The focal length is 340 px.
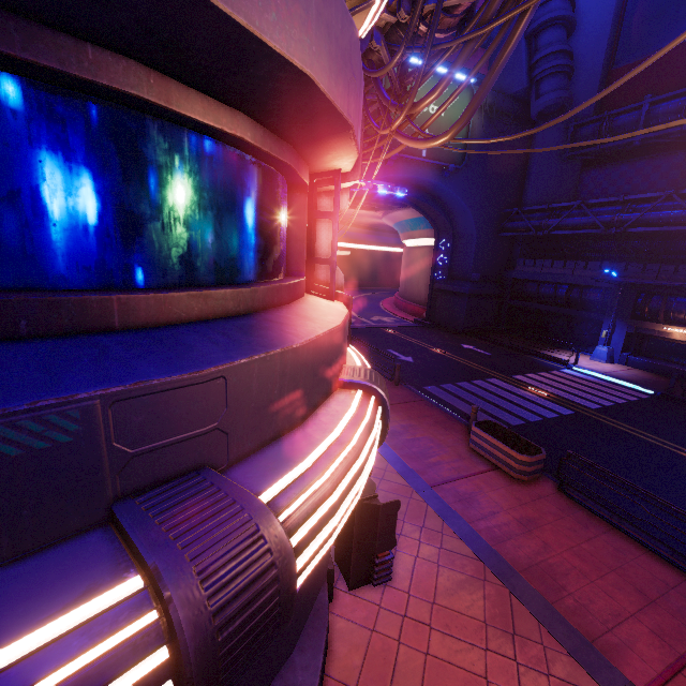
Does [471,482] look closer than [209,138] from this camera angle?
No

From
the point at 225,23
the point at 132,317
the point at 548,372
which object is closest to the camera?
the point at 225,23

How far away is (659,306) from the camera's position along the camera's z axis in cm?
2127

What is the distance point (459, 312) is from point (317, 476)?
30721 mm

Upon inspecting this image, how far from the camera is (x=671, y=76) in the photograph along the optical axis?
23156mm

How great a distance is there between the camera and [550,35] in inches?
944

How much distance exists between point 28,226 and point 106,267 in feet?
1.23

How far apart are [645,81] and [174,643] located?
37.7 metres

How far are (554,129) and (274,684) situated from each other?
36.7 meters

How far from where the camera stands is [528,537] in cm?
787

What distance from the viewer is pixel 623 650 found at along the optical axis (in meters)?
5.64

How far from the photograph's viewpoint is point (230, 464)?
82.8 inches

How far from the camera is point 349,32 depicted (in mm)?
2535

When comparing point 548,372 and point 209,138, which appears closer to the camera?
point 209,138

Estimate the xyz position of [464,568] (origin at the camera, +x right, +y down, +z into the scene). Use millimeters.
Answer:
(2469, 4579, 6961)

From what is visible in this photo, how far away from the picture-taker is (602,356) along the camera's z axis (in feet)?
76.3

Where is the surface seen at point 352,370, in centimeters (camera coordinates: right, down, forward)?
(10, 30, 371)

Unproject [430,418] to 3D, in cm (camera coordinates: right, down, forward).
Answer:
(344, 297, 1350)

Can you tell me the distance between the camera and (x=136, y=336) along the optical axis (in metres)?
1.95

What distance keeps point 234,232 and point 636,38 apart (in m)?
38.0

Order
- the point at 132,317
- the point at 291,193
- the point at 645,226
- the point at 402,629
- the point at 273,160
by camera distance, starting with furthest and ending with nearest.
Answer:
the point at 645,226
the point at 402,629
the point at 291,193
the point at 273,160
the point at 132,317

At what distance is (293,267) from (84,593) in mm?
3406

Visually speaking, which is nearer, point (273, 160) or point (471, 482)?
point (273, 160)
